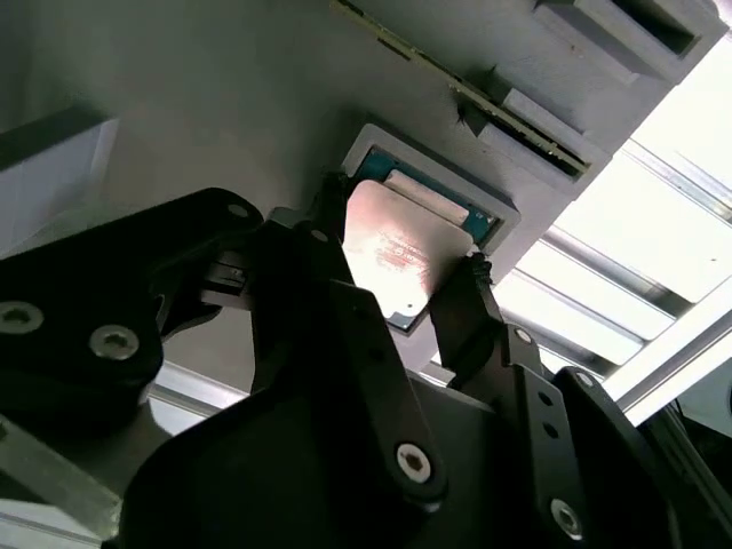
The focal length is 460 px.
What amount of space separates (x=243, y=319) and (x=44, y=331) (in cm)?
12.4

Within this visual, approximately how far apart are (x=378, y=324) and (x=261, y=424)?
0.029 m

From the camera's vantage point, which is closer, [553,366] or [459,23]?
[459,23]

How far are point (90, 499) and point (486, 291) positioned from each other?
11.0 cm

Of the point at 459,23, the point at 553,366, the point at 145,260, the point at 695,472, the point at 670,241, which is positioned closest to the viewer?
the point at 145,260

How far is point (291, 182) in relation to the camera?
152 mm

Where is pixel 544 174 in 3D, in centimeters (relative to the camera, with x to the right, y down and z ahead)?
(5.0, -2.7, 12.5)

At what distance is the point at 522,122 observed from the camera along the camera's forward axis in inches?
4.63

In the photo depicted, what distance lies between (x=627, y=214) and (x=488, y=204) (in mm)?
60

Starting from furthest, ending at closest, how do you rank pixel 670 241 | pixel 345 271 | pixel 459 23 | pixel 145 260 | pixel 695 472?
pixel 695 472
pixel 670 241
pixel 459 23
pixel 345 271
pixel 145 260

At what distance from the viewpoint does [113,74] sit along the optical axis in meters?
0.136

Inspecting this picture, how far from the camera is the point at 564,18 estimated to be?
0.120 m

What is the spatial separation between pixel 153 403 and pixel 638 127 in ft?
0.765

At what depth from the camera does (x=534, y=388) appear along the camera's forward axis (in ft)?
0.309

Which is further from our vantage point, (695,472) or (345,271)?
(695,472)

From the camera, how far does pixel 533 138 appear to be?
0.391 feet

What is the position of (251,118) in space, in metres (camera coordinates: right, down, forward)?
(-0.035, -0.048, 0.141)

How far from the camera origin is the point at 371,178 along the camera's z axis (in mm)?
136

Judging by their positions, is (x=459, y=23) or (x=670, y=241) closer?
(x=459, y=23)

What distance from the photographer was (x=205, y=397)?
0.722 feet

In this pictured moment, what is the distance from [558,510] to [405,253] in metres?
0.092

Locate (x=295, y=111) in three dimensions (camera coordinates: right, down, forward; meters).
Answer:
(-0.021, -0.050, 0.140)

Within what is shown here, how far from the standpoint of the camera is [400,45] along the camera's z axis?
10.6 cm
